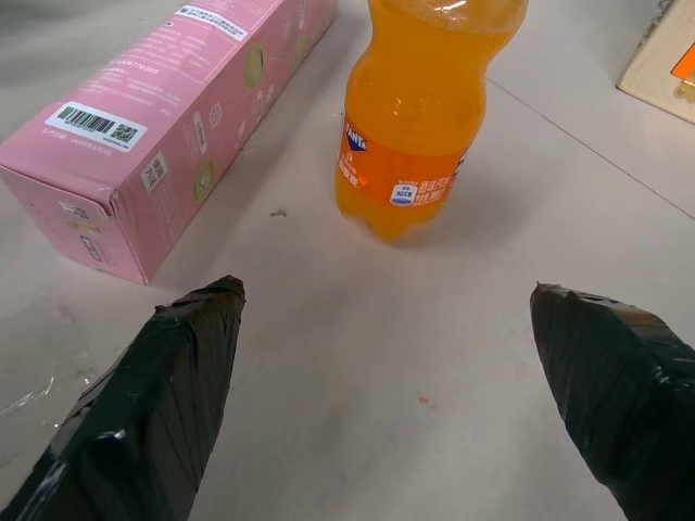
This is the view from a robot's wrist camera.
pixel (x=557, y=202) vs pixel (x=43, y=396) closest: pixel (x=43, y=396)
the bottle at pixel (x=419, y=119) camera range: 0.157 m
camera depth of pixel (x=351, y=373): 0.168 m
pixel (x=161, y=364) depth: 0.063 m
